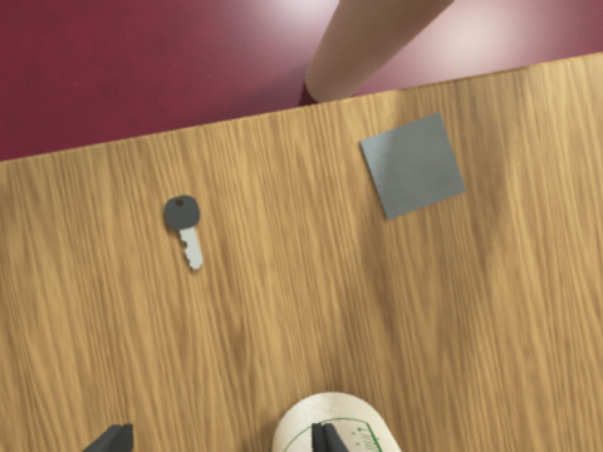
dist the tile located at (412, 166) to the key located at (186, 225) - 12.6 cm
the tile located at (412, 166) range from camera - 33.9 cm
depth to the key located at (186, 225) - 32.9 cm
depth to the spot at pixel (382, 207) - 34.1 cm
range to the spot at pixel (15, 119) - 103.2 cm
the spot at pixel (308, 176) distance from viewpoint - 33.7 cm
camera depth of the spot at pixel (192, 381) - 33.8 cm
